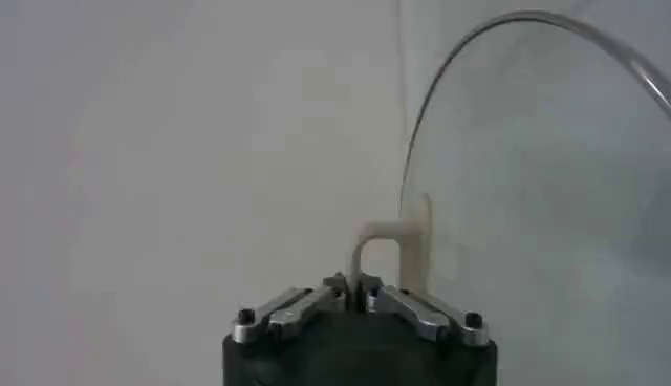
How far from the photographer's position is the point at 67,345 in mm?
543

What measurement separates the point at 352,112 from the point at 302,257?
0.247 metres

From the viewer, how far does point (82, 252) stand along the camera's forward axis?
0.535m

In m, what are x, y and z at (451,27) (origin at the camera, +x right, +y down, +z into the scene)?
(0.140, -0.196, 0.406)

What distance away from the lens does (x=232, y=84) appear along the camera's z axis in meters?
0.537

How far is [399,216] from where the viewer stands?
57.3cm

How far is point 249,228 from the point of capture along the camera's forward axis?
1.817ft

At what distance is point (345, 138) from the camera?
1.822ft

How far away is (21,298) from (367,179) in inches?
22.37

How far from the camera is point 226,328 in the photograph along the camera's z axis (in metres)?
0.560

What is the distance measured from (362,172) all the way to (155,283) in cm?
37.5

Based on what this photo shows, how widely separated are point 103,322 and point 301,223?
35.1 centimetres

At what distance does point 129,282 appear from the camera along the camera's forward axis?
54.4cm

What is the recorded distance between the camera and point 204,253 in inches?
21.68

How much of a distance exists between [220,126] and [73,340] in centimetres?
41.1

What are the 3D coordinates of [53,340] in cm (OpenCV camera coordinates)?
(-43.9, 23.1, 54.1)

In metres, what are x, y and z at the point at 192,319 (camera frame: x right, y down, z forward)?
(-0.227, 0.203, 0.556)

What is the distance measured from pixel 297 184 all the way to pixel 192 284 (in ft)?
0.764
